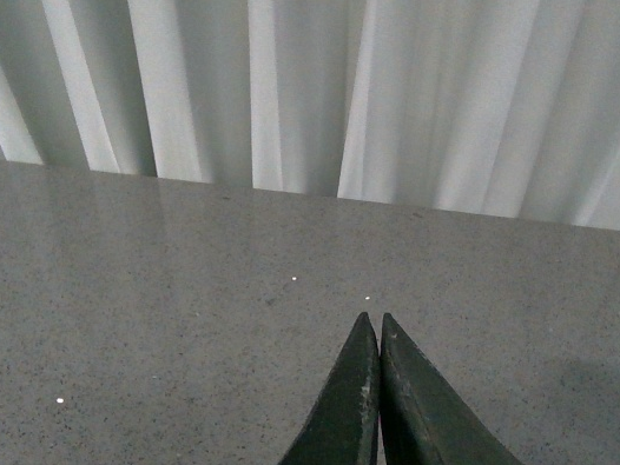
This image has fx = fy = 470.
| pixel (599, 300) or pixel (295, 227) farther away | pixel (295, 227) |
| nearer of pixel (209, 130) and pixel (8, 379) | pixel (8, 379) |
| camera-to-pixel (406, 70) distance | 58 cm |
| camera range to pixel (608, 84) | 55 cm |
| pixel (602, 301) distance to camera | 51 cm |
